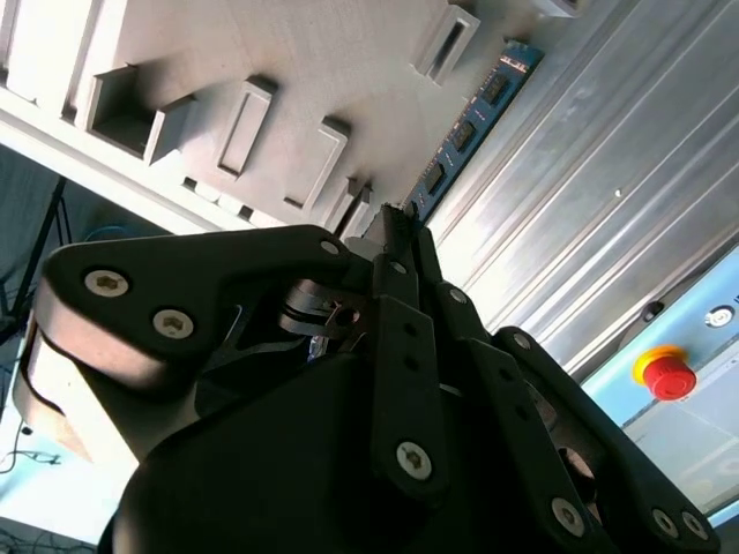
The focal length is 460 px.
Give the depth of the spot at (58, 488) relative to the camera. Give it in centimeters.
162.1 cm.

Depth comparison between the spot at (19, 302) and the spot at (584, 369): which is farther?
The spot at (19, 302).

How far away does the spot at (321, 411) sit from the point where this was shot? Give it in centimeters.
7.6 cm.

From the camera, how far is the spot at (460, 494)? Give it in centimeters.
7.3 cm.

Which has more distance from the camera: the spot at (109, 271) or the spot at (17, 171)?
The spot at (17, 171).

